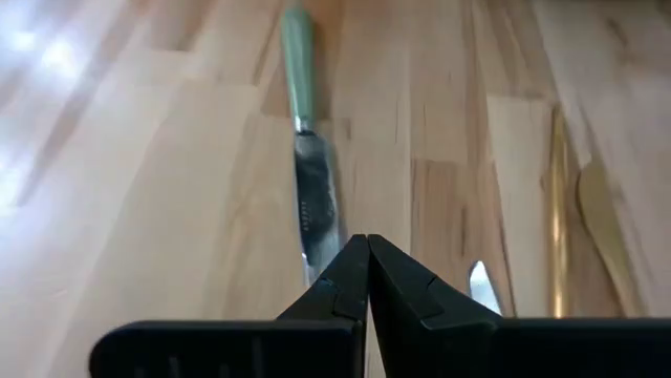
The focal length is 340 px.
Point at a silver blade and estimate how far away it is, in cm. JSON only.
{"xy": [316, 190], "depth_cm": 16.4}
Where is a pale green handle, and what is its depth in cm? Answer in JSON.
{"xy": [297, 24], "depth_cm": 21.9}
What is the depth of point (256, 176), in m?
0.17
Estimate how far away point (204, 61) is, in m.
0.21
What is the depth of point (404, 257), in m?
0.09
